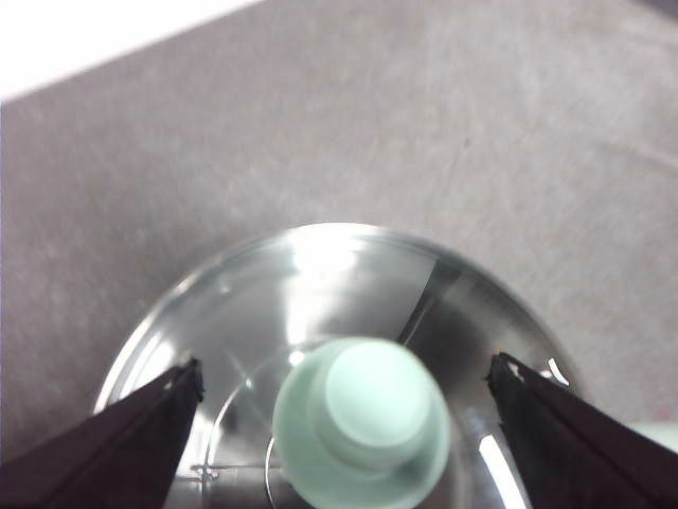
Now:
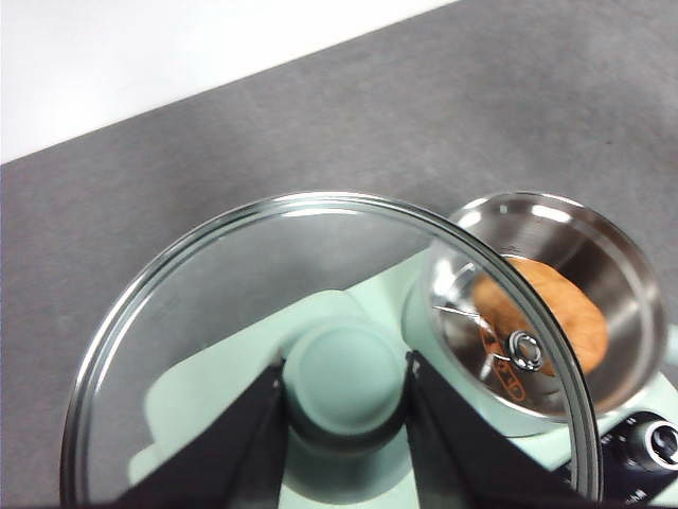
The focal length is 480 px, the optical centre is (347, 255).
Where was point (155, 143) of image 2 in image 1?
out of view
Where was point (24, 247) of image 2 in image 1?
out of view
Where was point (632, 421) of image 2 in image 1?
out of view
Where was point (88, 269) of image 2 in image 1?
out of view
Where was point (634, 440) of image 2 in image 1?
out of view
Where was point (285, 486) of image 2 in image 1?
moved
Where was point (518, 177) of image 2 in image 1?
[358, 204]
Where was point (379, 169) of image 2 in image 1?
[158, 222]
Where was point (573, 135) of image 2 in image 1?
[421, 139]
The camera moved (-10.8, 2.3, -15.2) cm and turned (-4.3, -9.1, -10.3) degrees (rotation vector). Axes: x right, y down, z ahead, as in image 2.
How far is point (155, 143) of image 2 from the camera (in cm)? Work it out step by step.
In image 1: out of view, so can't triangulate
Estimated depth ≈ 52.1 cm
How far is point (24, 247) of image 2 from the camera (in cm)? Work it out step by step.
In image 1: out of view, so can't triangulate
Estimated depth ≈ 45.6 cm
